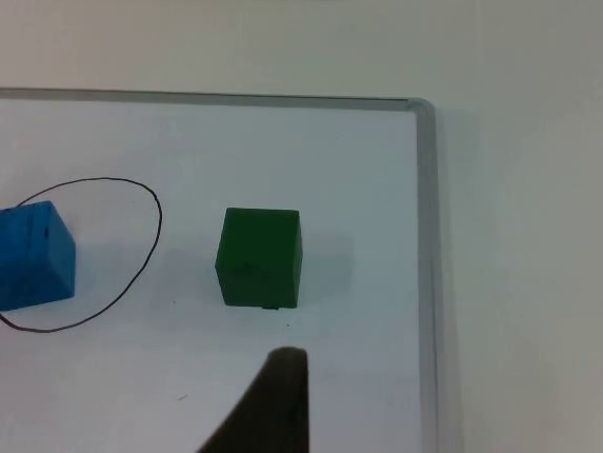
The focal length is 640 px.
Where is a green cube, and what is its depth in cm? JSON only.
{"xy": [260, 255], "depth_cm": 40.5}
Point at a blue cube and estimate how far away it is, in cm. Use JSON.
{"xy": [32, 253], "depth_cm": 41.1}
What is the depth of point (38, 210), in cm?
43.2
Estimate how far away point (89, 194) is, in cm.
51.4
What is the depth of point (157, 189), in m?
0.52
